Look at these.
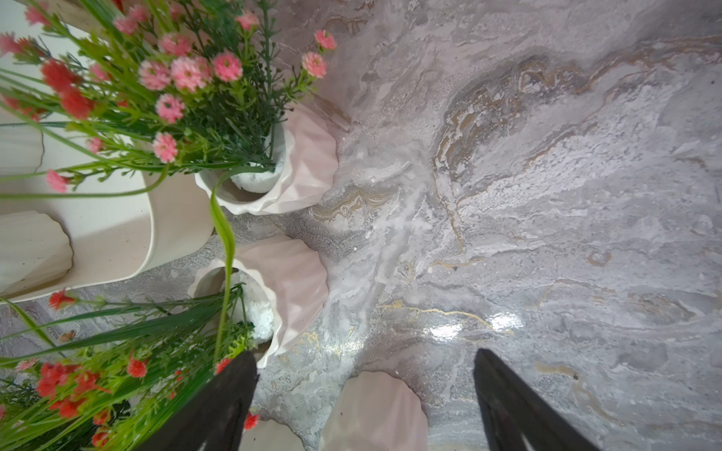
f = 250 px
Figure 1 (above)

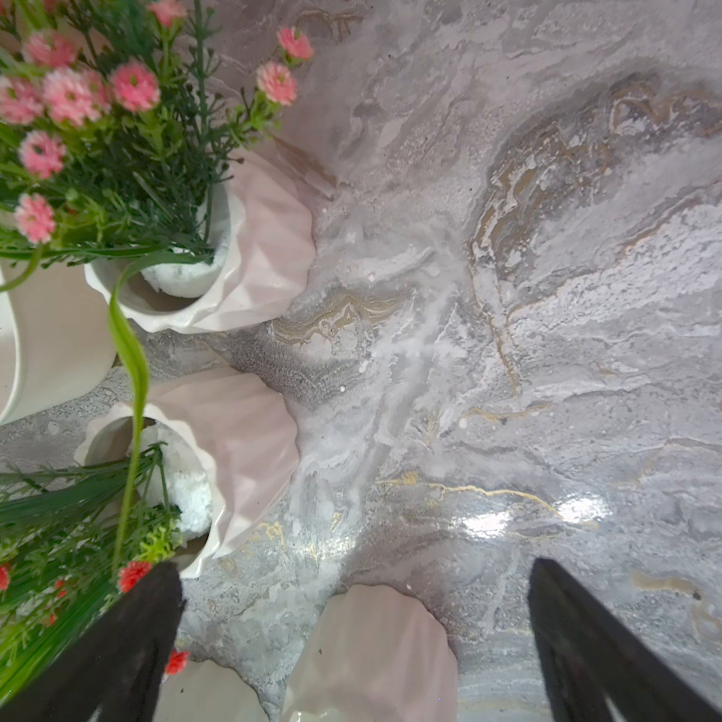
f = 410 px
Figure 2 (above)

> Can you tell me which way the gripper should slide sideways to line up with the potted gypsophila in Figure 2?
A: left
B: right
A: left
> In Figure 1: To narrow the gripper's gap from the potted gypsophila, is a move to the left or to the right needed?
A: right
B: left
B: left
